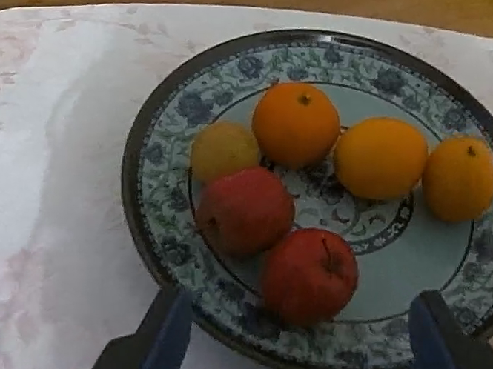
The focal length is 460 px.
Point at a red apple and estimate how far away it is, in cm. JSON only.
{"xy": [309, 277], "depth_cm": 13.5}
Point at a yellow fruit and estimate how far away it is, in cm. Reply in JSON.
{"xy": [379, 157], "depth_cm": 17.0}
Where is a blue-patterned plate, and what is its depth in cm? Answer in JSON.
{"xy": [478, 264], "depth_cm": 17.3}
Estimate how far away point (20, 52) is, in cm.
22.5
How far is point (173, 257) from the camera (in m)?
0.151
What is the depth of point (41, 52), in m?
0.228
